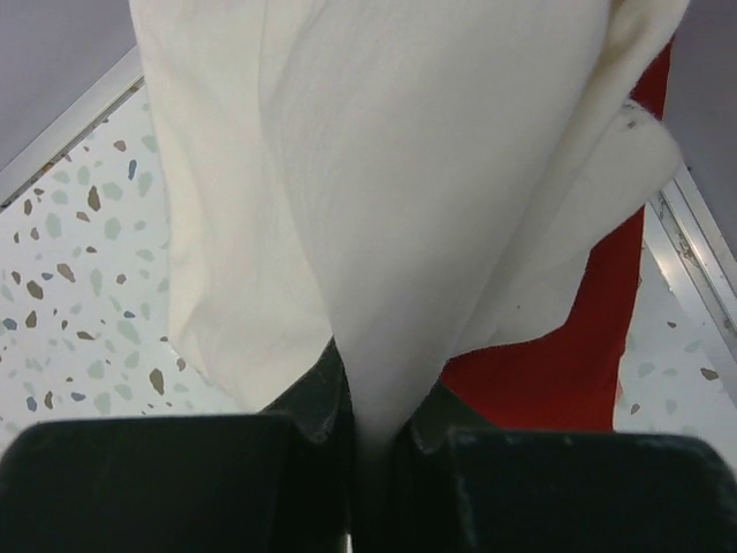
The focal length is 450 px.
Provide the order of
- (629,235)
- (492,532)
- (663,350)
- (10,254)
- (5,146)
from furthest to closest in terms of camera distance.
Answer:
(10,254), (5,146), (663,350), (629,235), (492,532)

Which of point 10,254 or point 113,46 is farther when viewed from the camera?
point 10,254

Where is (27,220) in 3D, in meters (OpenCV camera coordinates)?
(-0.305, -0.055, 0.390)

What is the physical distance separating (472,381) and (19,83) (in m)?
0.39

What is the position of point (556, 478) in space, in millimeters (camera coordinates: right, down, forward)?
(12, 13, 31)

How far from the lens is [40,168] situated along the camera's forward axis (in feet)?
1.23

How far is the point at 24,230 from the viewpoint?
392 millimetres

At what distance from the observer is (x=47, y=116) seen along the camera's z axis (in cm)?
36.2

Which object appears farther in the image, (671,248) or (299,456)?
(671,248)

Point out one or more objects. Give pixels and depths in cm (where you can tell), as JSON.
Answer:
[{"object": "pale cloth", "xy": [380, 207]}, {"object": "flat red panel", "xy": [553, 357], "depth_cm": 24.5}]

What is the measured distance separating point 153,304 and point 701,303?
0.42 m

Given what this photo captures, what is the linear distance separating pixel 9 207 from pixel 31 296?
8.0cm

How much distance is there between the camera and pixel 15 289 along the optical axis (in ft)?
1.34

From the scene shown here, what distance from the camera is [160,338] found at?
1.283 feet

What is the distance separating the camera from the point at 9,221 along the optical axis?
39.3 centimetres

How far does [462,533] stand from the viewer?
32 millimetres

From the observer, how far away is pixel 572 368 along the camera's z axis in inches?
9.65

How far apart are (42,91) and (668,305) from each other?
0.48 metres
